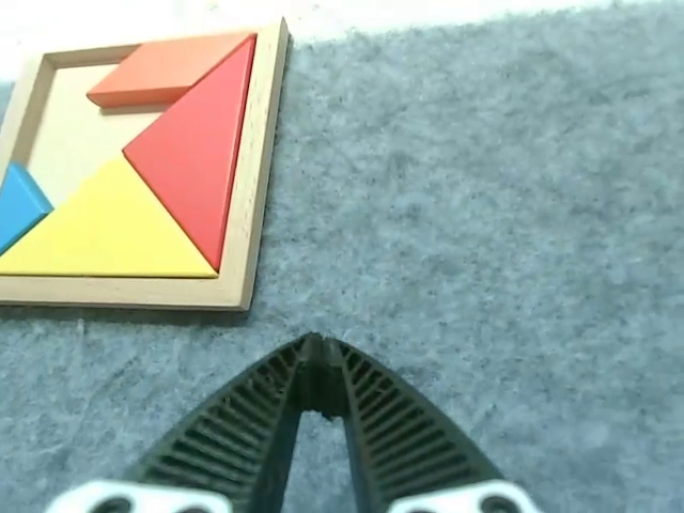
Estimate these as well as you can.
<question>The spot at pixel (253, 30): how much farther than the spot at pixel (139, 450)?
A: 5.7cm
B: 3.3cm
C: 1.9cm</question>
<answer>B</answer>
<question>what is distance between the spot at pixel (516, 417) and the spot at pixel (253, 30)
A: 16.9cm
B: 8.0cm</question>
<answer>A</answer>
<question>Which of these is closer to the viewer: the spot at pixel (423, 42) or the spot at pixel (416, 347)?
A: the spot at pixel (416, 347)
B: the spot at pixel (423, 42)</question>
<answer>A</answer>
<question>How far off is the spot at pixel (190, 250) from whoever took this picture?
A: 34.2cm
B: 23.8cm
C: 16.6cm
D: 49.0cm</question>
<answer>C</answer>
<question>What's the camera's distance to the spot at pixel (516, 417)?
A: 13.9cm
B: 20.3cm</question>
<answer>A</answer>
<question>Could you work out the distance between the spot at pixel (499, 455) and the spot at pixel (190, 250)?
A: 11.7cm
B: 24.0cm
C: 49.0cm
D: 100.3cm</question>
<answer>A</answer>
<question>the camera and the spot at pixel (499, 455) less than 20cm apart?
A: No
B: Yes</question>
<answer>B</answer>
